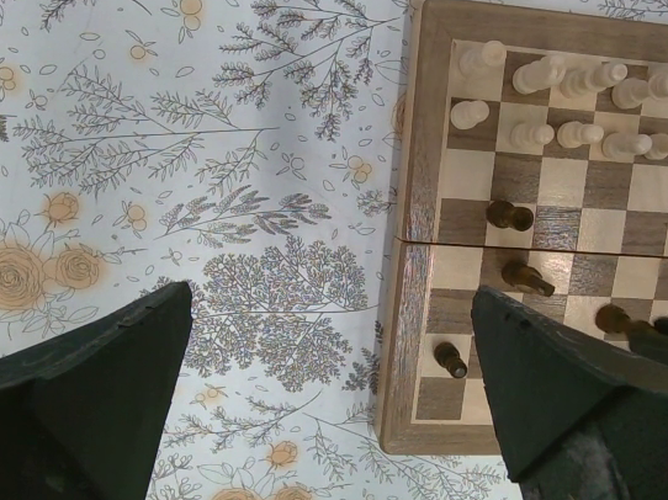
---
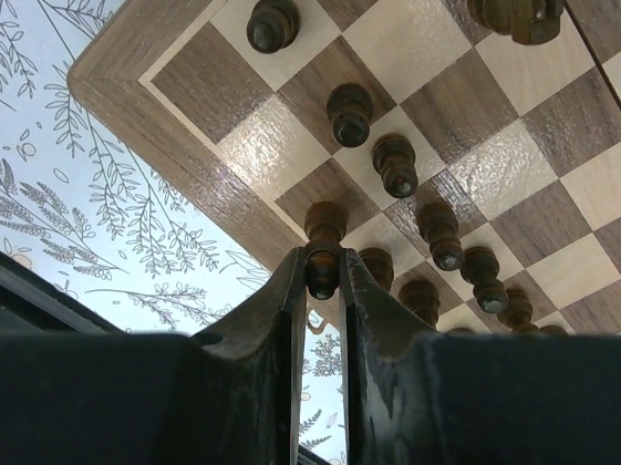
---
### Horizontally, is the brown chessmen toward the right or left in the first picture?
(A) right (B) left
A

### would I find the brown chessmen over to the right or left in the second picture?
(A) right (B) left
A

